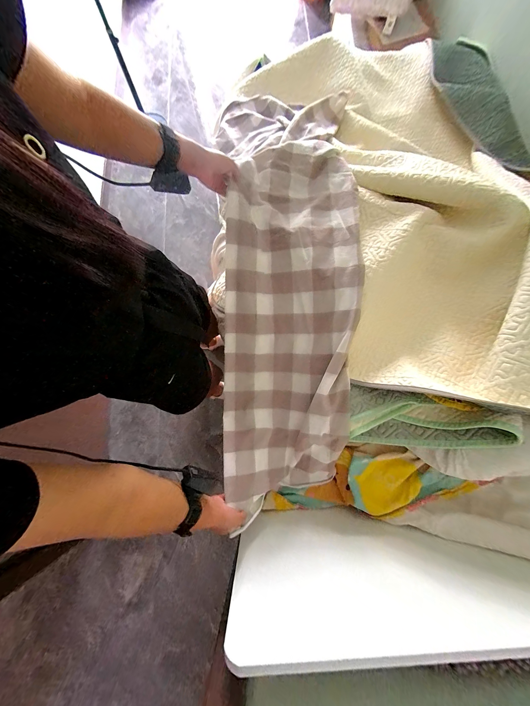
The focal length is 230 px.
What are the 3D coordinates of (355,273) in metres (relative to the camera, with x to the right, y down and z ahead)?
(0.235, -0.207, 0.586)

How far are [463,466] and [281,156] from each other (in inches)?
35.07

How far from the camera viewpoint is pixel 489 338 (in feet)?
1.813

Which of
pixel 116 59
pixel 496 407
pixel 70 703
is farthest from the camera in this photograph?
pixel 116 59

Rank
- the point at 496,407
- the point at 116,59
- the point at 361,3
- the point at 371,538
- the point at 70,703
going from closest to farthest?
the point at 496,407 → the point at 371,538 → the point at 70,703 → the point at 361,3 → the point at 116,59

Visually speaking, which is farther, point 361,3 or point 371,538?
point 361,3

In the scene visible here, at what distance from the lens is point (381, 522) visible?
1.980ft

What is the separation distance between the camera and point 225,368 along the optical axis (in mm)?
671

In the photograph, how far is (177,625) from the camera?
1.120m

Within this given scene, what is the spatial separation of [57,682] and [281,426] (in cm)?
183.3

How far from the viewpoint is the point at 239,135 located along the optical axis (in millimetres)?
978

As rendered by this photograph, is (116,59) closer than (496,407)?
No

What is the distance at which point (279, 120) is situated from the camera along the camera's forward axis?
90.8 cm

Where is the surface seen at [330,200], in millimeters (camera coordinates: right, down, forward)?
(183, -428, 631)

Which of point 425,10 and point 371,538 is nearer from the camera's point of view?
point 371,538

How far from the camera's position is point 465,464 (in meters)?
0.486

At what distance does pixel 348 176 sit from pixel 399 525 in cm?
95.6

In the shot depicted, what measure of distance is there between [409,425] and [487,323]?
1.047 feet

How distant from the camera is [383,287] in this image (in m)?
0.615

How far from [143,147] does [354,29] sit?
1.989 m

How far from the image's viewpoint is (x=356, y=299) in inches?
23.26

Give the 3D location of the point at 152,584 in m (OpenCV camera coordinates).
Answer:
(-0.611, 1.256, 1.224)

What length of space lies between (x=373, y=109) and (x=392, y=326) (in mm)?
1026
